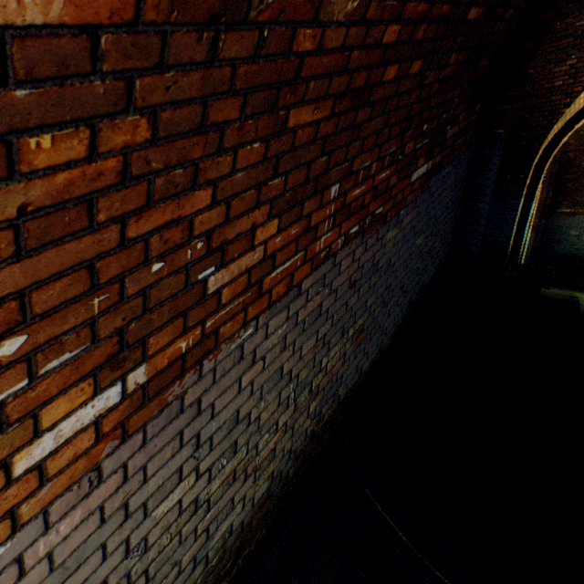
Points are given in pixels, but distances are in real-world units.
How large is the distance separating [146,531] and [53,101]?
160cm

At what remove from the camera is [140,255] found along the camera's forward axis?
3.15 ft

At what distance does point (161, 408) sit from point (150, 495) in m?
0.40

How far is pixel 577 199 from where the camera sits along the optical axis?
9828 mm

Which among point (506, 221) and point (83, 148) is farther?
point (506, 221)

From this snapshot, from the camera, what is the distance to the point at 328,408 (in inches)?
88.6

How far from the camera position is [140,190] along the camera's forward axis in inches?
35.0

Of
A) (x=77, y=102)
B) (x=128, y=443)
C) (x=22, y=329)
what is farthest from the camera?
(x=128, y=443)

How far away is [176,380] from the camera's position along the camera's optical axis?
1209 millimetres

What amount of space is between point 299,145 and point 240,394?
49.3 inches

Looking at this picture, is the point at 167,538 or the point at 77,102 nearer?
the point at 77,102

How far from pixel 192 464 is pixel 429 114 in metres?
2.88

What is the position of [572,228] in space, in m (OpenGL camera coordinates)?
(9.62, 2.17, -10.01)

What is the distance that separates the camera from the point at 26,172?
2.23ft

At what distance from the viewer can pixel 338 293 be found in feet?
6.53

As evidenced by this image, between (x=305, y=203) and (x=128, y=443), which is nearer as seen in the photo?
(x=128, y=443)

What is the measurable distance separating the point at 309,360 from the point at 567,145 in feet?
41.0

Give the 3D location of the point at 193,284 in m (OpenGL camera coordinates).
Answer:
(-0.39, 0.03, -1.15)

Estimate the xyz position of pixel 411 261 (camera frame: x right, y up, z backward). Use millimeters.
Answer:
(1161, 298, -2848)

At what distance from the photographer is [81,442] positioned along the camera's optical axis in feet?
3.24

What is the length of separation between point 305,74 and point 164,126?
664 mm

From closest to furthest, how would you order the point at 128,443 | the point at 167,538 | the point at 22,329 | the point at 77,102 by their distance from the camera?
the point at 77,102 < the point at 22,329 < the point at 128,443 < the point at 167,538

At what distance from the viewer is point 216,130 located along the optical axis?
100cm
